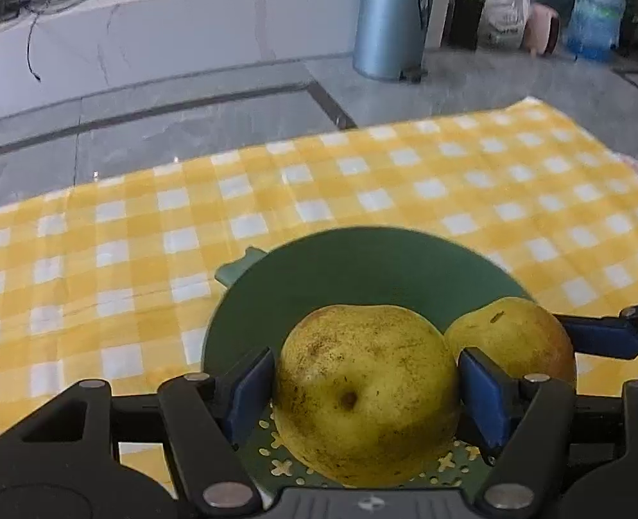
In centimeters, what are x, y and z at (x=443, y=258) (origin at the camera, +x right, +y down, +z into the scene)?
(7.9, 0.0, 30.0)

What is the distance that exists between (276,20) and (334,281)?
4.735ft

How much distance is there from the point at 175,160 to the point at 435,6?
115.7cm

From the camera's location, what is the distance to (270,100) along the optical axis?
140.6 centimetres

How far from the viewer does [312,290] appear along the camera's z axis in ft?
1.00

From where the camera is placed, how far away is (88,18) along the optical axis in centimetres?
123.6

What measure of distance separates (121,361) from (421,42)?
58.88 inches

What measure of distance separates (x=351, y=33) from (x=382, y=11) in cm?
23.4

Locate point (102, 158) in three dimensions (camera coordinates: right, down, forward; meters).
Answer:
(-0.590, -0.263, 1.180)

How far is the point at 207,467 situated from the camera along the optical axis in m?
0.07

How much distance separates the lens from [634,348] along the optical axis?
0.17m

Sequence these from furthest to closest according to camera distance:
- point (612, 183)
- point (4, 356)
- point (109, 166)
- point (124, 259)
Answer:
1. point (109, 166)
2. point (612, 183)
3. point (124, 259)
4. point (4, 356)

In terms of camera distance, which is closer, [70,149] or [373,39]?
[70,149]

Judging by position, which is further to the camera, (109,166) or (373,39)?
(373,39)

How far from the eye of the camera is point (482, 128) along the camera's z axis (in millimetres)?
561

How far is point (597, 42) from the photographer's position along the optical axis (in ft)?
6.29

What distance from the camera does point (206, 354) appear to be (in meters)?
0.23

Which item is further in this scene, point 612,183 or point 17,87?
point 17,87

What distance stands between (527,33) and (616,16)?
21.25 inches

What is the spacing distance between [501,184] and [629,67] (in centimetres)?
233.6

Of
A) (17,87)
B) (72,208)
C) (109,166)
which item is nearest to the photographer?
(72,208)

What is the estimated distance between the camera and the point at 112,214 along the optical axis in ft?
1.38

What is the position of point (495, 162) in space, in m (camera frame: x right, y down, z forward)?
(0.199, -0.110, 0.508)
